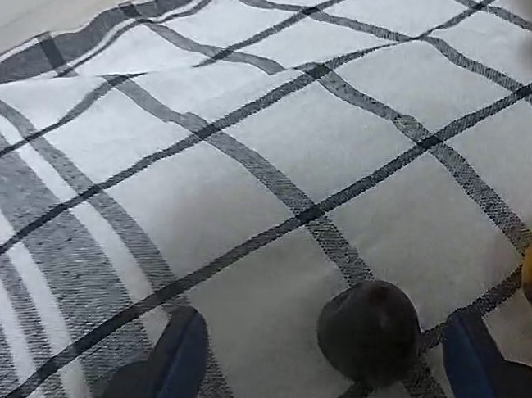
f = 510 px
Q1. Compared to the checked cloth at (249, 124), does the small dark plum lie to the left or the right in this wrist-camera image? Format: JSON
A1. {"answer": "right"}

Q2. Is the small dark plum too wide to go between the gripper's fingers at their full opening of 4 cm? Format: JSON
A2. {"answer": false}

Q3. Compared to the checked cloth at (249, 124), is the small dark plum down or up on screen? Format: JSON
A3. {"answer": "down"}

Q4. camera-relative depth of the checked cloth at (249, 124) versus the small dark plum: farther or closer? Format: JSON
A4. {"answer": "farther"}

